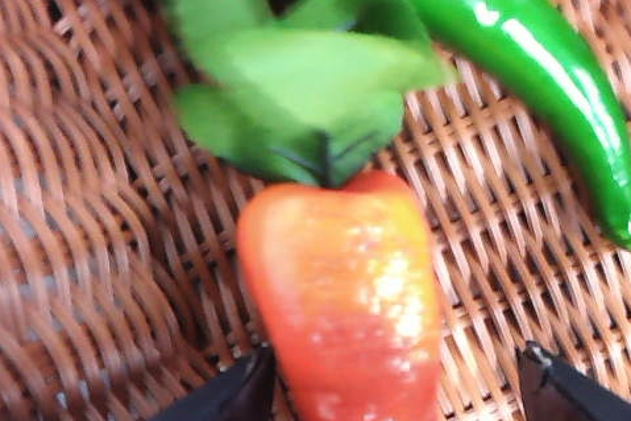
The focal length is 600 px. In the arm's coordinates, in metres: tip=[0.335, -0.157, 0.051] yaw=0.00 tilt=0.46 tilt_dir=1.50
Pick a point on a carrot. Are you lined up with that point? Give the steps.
Carrot: pixel (349, 346)
Going straight down, the gripper lands at: (398, 370)
Offset right in the image ≈ -0.010 m
Offset up in the image ≈ 0.009 m
Image right, in the arm's axes = (cos(yaw), sin(yaw)) = (cos(0.00), sin(0.00)) = (1.000, 0.000)
Image up, in the arm's axes = (-sin(yaw), cos(yaw)) = (0.000, 1.000)
Move = offset right × image right + offset up × image up = -0.010 × (1.000, 0.000) + 0.009 × (0.000, 1.000) = (-0.010, 0.009) m
New position = tip + move = (0.335, -0.157) + (-0.010, 0.009) = (0.325, -0.148) m
Distance to move = √((-0.010)² + 0.009²) = 0.013 m
Lined up (within 0.02 m)? 0.013 < 0.02, so yes
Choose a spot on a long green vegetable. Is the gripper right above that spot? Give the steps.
Long green vegetable: pixel (521, 44)
Going straight down, the gripper lands at: (398, 370)
Offset right in the image ≈ 0.028 m
Offset up in the image ≈ 0.074 m
Image right, in the arm's axes = (cos(yaw), sin(yaw)) = (cos(0.00), sin(0.00)) = (1.000, 0.000)
Image up, in the arm's axes = (-sin(yaw), cos(yaw)) = (0.000, 1.000)
Move = offset right × image right + offset up × image up = 0.028 × (1.000, 0.000) + 0.074 × (0.000, 1.000) = (0.028, 0.074) m
New position = tip + move = (0.335, -0.157) + (0.028, 0.074) = (0.363, -0.083) m
Distance to move = √(0.028² + 0.074²) = 0.079 m
Lined up (within 0.02 m)? 0.079 ≥ 0.02, so no
